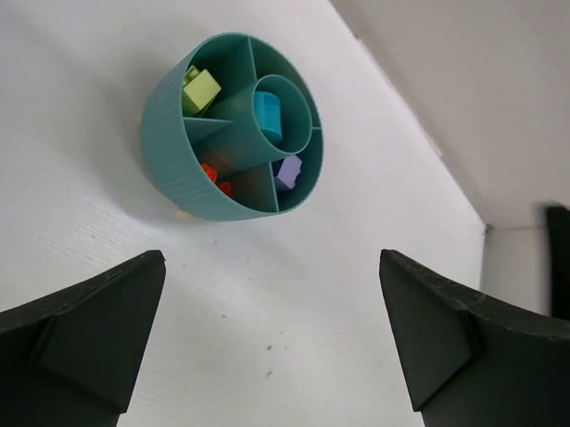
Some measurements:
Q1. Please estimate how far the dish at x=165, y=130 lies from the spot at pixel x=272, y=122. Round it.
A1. 8 cm

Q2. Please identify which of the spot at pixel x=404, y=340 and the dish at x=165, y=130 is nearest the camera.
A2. The spot at pixel x=404, y=340

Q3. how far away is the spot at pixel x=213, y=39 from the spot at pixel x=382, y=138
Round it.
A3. 40 cm

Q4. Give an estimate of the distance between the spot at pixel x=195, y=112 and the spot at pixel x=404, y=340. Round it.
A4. 22 cm

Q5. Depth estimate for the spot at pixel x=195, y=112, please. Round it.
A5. 27 cm

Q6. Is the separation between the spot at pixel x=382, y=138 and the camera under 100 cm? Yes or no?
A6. Yes

